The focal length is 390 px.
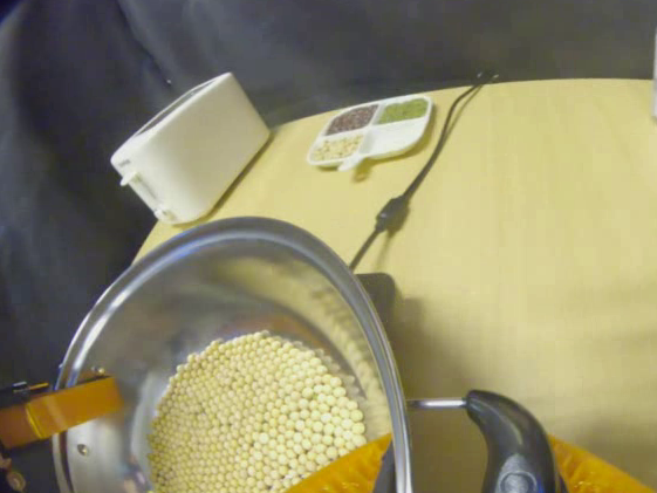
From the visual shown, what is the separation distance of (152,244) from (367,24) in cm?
47.8

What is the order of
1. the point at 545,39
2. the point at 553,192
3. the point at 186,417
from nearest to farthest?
the point at 186,417
the point at 553,192
the point at 545,39

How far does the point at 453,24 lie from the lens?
437 mm

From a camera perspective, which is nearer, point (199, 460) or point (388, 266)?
point (199, 460)

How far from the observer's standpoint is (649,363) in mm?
159

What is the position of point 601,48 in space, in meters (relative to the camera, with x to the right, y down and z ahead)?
(0.347, -0.350, 0.368)

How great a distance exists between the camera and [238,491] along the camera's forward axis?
17.7cm

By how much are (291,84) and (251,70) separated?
0.085 meters

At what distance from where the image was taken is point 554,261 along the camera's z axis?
24.6cm

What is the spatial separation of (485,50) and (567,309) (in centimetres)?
45.8

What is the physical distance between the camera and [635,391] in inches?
6.00

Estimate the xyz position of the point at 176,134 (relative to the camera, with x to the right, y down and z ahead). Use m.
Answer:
(-0.210, -0.163, 0.441)

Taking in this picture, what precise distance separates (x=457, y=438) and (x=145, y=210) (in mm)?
629

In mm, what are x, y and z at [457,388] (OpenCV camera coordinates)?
(79, 105, 217)

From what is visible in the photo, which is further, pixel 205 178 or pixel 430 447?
pixel 205 178

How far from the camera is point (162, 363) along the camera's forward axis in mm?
260

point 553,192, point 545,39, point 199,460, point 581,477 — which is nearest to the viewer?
point 581,477

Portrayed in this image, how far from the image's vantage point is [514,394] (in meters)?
0.195

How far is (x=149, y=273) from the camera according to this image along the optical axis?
0.789ft

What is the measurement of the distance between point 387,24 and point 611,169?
0.404 metres

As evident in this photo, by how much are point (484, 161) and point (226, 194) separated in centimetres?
35.9

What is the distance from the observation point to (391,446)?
10.9cm

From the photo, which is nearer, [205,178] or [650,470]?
[650,470]
